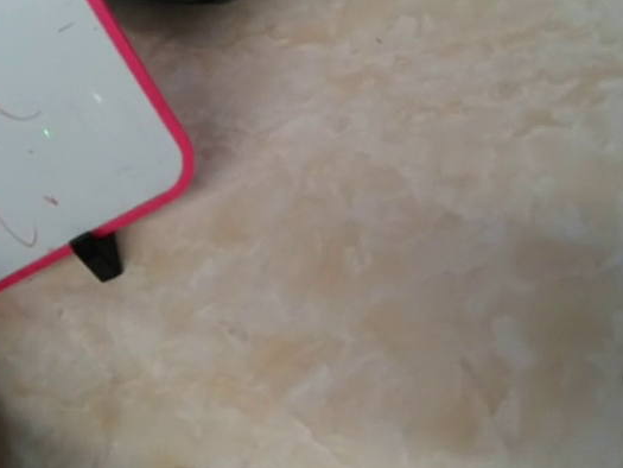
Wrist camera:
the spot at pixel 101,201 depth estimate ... 299 mm.
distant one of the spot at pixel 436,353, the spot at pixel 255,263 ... The spot at pixel 255,263.
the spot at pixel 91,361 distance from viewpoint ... 299 mm.
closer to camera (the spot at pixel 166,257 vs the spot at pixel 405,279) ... The spot at pixel 405,279.
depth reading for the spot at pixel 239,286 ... 291 mm.
